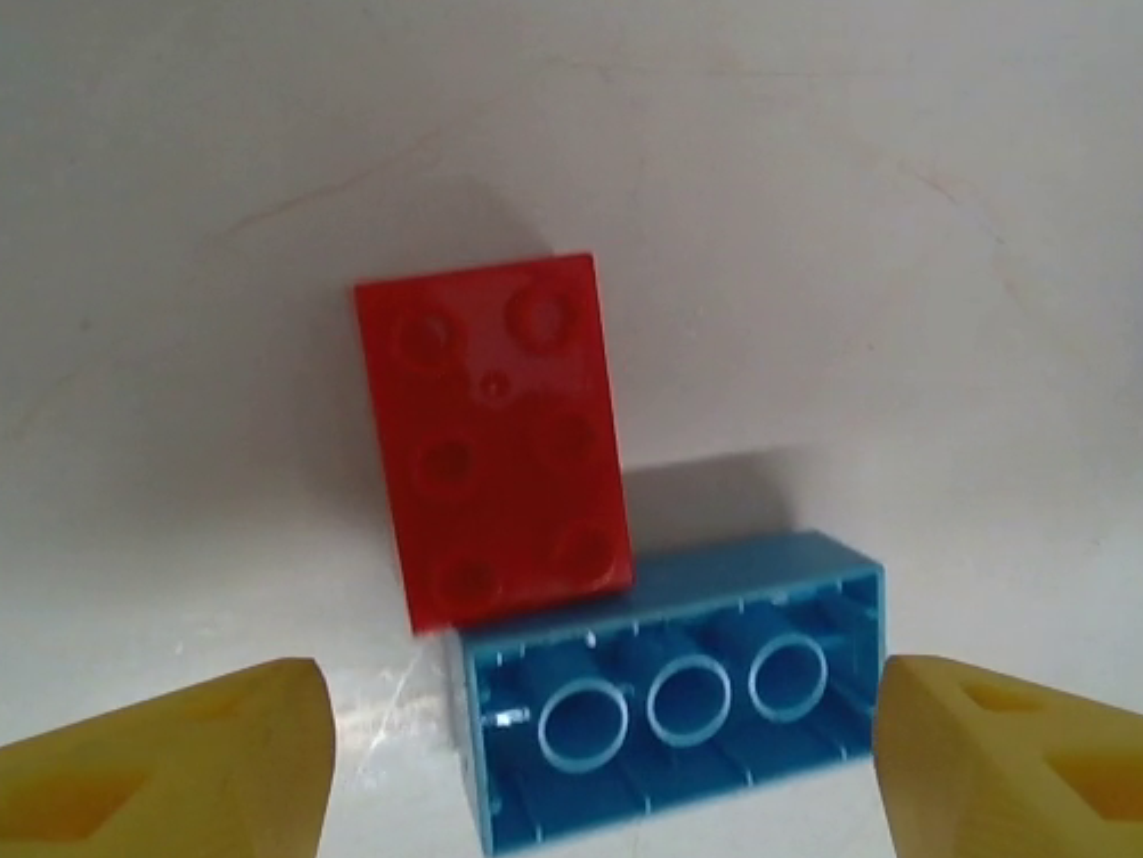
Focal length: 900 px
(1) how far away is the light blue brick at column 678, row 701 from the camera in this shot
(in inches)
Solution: Around 5.2 in
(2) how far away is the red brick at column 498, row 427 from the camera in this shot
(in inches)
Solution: Around 4.7 in
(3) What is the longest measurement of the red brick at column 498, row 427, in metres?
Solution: Around 0.047 m
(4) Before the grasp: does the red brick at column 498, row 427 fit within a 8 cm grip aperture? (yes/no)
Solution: Yes
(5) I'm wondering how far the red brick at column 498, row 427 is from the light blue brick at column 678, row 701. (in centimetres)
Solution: Around 5.0 cm
